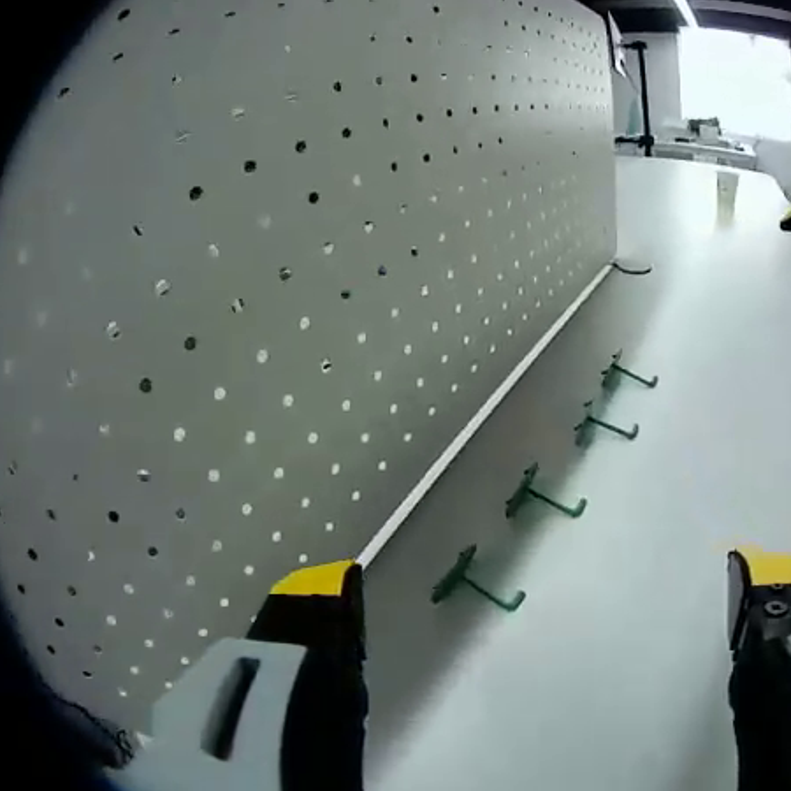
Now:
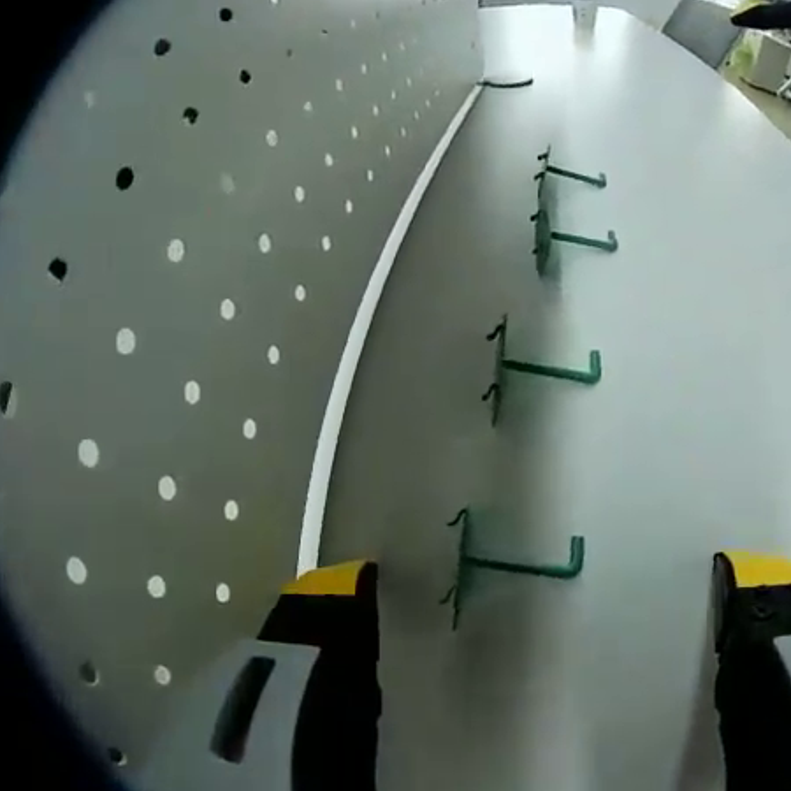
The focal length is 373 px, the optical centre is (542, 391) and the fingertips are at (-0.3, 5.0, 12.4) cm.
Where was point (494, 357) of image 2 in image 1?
[523, 483]
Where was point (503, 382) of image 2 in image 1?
[522, 499]
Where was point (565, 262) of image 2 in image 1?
[595, 439]
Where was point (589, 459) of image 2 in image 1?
[552, 557]
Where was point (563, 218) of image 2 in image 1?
[605, 409]
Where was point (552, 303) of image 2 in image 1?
[576, 463]
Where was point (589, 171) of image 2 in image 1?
[646, 373]
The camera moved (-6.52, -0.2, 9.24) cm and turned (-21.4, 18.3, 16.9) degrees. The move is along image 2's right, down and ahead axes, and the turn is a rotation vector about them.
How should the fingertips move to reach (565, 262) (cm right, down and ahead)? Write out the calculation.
Same point in image 1: (595, 439)
Lens distortion: small
With the camera's turn undone = (595, 439) rotated by (21.4, -18.3, -16.9) degrees = (466, 298)
Disparity in x = 466 - 565 = -99 px
Pixels from centre = 466 - 542 = -76 px
Depth = (focal length * move right - pixels from centre * move ahead) / disparity = (373 * (-6.52) - (-76) * 9.24) / (-99) = (-2431.96 - (-702.24)) / (-99) = -1729.72 / (-99) = 17.5 cm
Right of the camera: about 1.1 cm
Down from the camera: about -6.3 cm
From the fingertips = (right, down, depth) - fingertips = (1.1, -6.3, 17.5) - (-0.3, 5.0, 12.4) = (1.4, -11.3, 5.1) cm
Would the fingertips close on that exact spot? no
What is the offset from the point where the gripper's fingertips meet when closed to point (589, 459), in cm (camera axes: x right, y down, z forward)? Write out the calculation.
Same point in image 1: (552, 557)
Lens distortion: small
With the camera's turn undone = (552, 557) rotated by (21.4, -18.3, -16.9) degrees = (461, 419)
Disparity in x = 461 - 589 = -128 px
Pixels from centre = 461 - 542 = -81 px
Depth = (focal length * move right - pixels from centre * move ahead) / disparity = (373 * (-6.52) - (-81) * 9.24) / (-128) = (-2431.96 - (-748.44)) / (-128) = -1683.52 / (-128) = 13.2 cm
Right of the camera = (x - centre x) * depth / focal length = (589 - 542) * 13.2 / 373 = 1.7 cm
Down from the camera = (y - centre y) * depth / focal length = (459 - 391) * 13.2 / 373 = 2.4 cm
From the fingertips = (right, down, depth) - fingertips = (1.7, 2.4, 13.2) - (-0.3, 5.0, 12.4) = (2.0, -2.6, 0.8) cm
Would the fingertips close on that exact spot? no
